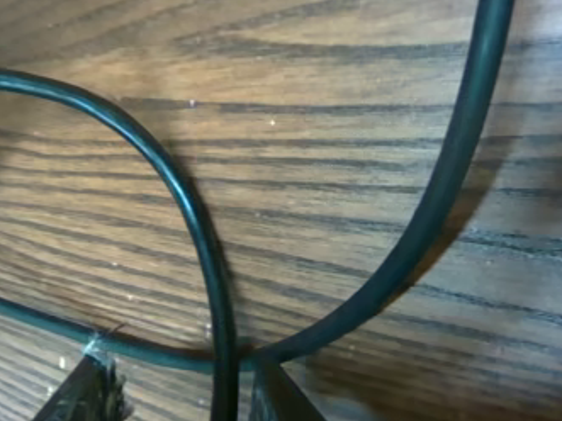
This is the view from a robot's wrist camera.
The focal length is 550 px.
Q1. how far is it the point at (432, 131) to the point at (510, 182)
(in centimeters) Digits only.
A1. 1.5

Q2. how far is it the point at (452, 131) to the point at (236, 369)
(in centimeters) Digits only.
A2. 6.2

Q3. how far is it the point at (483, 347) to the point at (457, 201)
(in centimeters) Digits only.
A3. 2.4

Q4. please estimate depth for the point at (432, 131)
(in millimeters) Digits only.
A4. 98

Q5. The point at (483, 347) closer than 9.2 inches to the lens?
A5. yes

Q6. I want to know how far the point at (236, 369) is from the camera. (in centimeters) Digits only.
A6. 11.5

